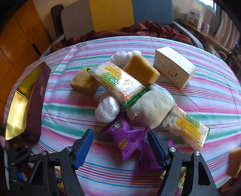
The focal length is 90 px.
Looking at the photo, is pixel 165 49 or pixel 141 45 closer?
pixel 165 49

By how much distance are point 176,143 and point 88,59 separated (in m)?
0.316

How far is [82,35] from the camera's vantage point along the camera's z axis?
69.4 cm

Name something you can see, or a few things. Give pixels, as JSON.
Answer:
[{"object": "clear snack packet", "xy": [186, 128]}]

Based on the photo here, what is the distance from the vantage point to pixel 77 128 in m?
0.163

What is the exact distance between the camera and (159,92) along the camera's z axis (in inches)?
5.28

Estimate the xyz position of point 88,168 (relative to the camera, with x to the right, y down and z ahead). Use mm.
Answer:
(-54, 109, 128)

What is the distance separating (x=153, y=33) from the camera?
0.382 m

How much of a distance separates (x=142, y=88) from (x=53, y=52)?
1.882ft

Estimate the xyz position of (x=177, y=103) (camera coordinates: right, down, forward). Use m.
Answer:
(0.118, -0.005, 0.165)

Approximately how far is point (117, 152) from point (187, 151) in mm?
128

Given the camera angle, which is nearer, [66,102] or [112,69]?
[112,69]

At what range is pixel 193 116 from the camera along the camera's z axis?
0.146 meters

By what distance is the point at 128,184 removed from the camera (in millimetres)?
109

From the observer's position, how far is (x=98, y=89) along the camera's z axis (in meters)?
0.200

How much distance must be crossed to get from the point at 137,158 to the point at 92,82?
158mm

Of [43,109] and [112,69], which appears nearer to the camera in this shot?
[112,69]

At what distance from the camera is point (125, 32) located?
380mm
